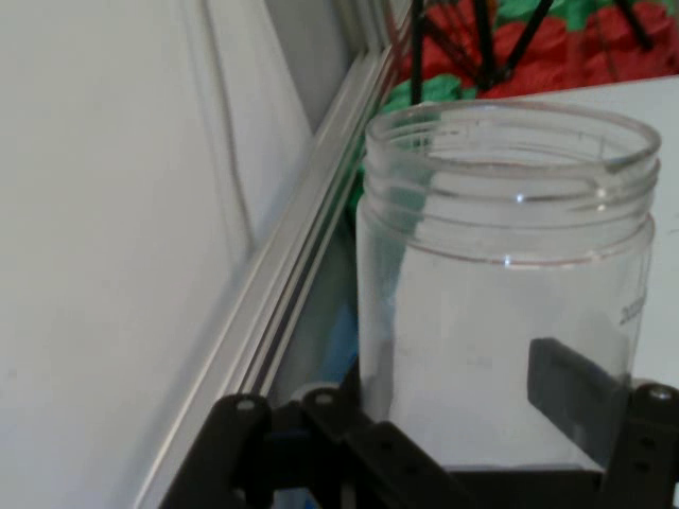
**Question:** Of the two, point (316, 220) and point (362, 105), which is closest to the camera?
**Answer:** Looks like point (316, 220).

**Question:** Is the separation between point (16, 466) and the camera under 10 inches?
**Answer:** No

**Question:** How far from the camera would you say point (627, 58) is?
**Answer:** It's 36.4 inches away.

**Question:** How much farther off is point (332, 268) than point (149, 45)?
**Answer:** by 12.5 inches

